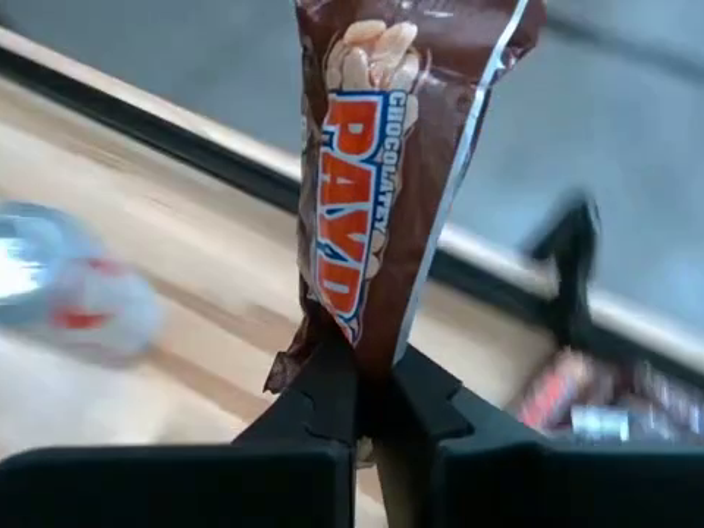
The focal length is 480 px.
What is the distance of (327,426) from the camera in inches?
2.47

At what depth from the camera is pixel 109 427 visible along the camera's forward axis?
298mm

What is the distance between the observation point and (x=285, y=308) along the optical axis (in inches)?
12.96

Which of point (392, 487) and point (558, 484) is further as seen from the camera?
point (392, 487)

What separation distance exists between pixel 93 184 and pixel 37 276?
7.25 inches

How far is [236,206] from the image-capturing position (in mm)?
359

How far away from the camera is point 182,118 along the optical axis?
37.6cm

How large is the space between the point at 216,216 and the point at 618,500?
345 millimetres

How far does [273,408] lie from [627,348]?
30.0 centimetres

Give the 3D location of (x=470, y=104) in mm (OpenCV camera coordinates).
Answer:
(17, -24, 72)

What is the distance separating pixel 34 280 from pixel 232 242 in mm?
154

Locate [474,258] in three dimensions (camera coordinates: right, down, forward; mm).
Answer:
(83, -4, 332)

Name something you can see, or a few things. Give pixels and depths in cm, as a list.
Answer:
- maroon-brown candy bar (393, 162): 7.5 cm

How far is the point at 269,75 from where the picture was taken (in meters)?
1.419

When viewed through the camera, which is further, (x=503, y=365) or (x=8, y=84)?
(x=8, y=84)

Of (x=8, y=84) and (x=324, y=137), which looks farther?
(x=8, y=84)

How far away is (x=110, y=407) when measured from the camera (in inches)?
11.94

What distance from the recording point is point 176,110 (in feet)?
1.253
